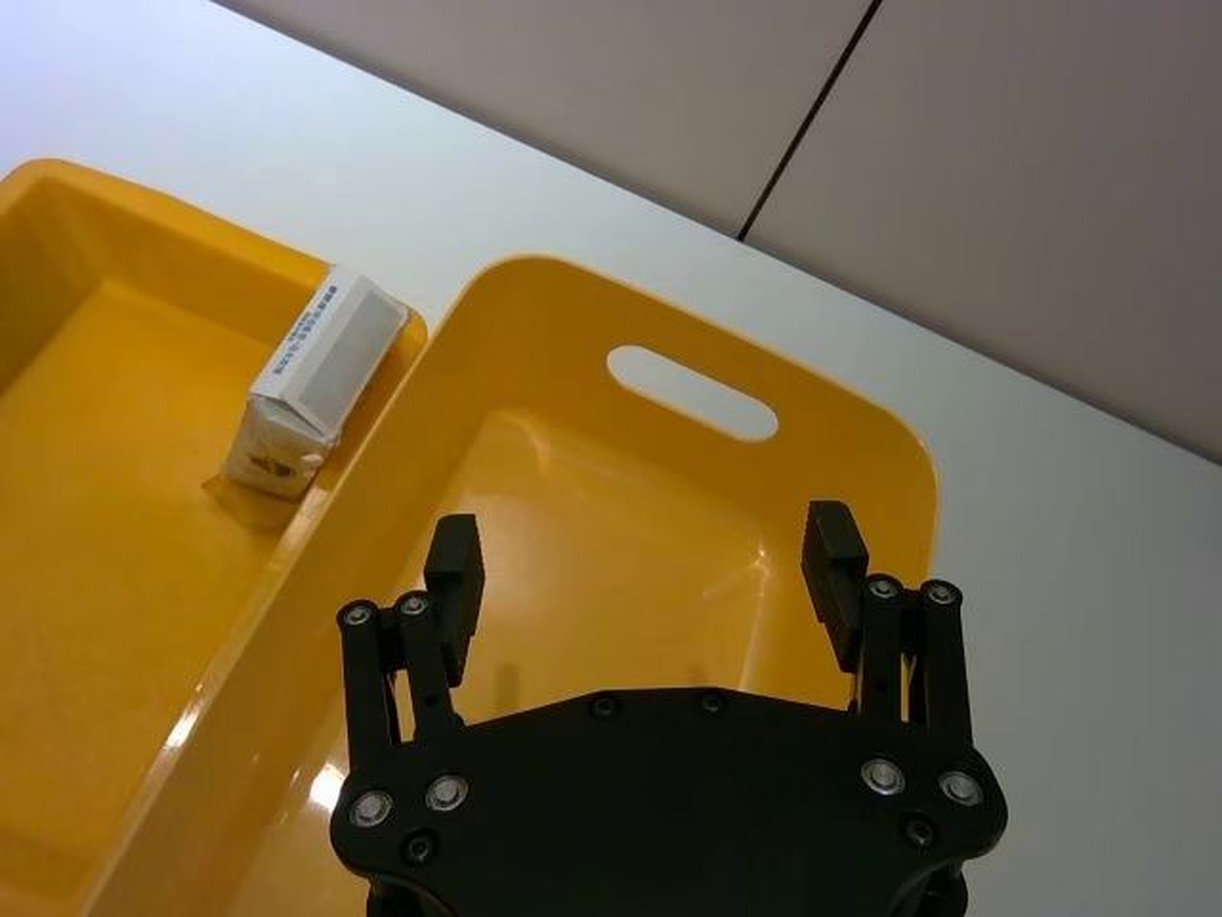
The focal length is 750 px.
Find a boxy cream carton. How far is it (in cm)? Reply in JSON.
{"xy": [302, 396], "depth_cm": 25.1}
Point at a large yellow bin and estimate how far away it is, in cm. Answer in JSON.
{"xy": [642, 530], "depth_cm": 37.6}
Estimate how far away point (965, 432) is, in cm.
46.2
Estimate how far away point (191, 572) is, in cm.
31.7
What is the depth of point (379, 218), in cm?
43.3
